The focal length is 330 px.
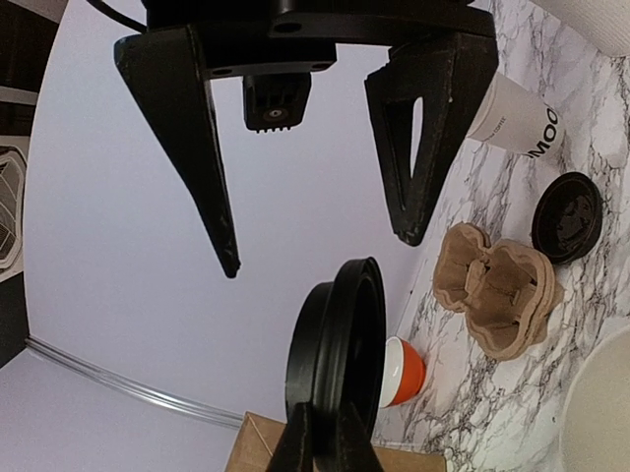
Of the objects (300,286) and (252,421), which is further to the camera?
(300,286)

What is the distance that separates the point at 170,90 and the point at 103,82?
2.364 feet

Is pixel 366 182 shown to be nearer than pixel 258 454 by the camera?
No

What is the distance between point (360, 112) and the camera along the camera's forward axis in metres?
0.595

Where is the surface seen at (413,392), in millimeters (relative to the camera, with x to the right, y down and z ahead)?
(142, 230, 462)

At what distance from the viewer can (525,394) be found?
0.261 meters

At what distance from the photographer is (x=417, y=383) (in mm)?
461

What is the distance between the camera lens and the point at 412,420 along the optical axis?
0.467 meters

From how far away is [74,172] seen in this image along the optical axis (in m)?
0.597

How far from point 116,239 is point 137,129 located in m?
0.244

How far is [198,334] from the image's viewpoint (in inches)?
27.43

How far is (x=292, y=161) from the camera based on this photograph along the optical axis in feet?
2.019

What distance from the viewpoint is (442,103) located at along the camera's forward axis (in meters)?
0.094

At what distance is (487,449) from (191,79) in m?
0.397

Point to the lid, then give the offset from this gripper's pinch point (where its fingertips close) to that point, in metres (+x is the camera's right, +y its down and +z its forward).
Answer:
(340, 359), offset (0.004, -0.020, -0.002)

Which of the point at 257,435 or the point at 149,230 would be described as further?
the point at 149,230

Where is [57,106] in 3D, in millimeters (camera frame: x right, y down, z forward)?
(-609, -314, 557)

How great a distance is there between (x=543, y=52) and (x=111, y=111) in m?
0.782
